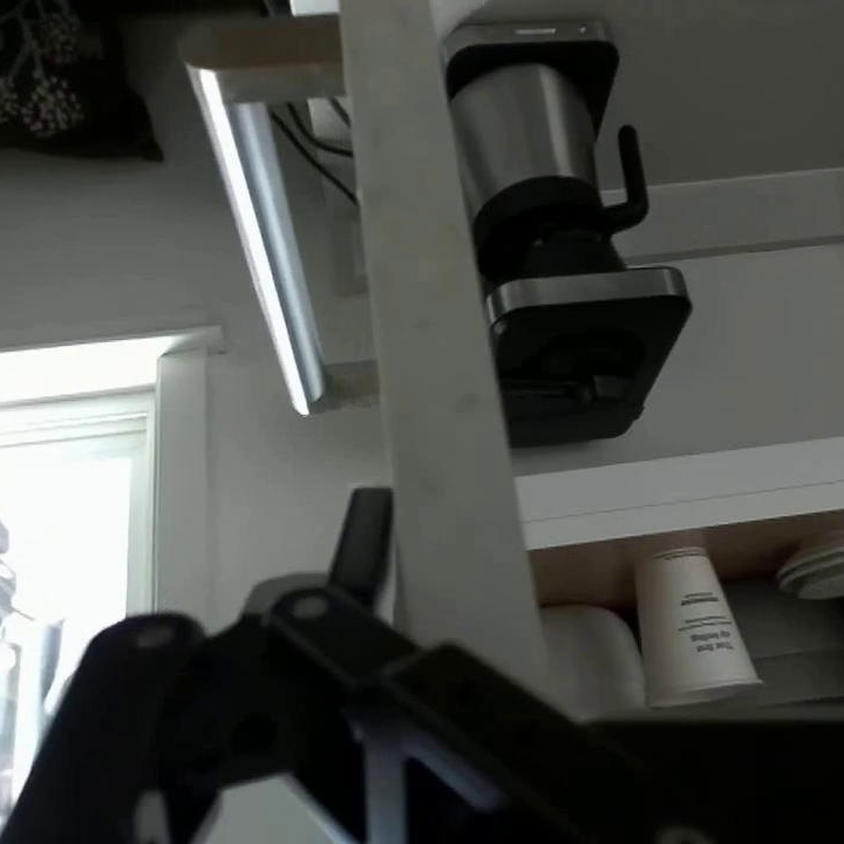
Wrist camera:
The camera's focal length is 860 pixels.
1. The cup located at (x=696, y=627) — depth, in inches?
Looks like 22 in.
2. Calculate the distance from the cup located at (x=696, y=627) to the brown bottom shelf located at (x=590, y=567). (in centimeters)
About 8 cm.
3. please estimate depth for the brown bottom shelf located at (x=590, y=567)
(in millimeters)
604 mm, roughly.
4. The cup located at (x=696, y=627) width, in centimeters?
It measures about 6 cm.
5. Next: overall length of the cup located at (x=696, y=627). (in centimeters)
That's around 10 cm.
